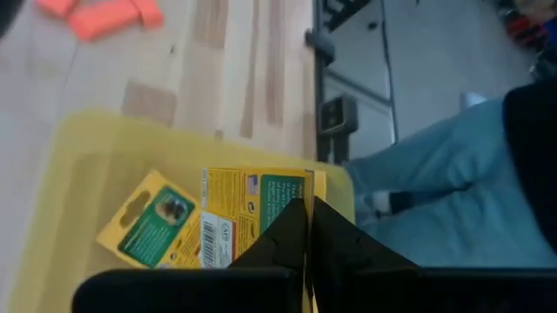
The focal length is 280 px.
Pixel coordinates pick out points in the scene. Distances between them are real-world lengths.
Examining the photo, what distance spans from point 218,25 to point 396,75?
169.6 cm

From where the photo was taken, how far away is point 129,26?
0.278m

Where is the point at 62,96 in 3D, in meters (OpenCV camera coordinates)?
(-0.181, -0.052, 0.231)

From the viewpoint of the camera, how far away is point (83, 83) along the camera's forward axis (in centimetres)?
24.3

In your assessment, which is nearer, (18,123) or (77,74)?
(18,123)

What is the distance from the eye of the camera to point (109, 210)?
0.229 m

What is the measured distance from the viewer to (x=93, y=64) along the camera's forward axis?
0.825 feet

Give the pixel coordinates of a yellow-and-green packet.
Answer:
(252, 213)

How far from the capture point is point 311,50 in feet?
1.427

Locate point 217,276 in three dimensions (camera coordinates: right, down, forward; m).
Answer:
(-0.008, 0.014, 0.035)

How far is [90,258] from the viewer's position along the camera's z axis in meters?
0.214

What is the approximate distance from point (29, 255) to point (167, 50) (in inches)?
8.51

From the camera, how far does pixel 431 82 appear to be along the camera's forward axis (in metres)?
2.034

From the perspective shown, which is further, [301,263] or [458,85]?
[458,85]

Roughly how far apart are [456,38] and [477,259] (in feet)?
8.930

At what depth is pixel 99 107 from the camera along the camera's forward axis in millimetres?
245

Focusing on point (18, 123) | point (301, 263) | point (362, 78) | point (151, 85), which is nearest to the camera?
point (301, 263)

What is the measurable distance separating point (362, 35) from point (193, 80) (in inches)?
69.75
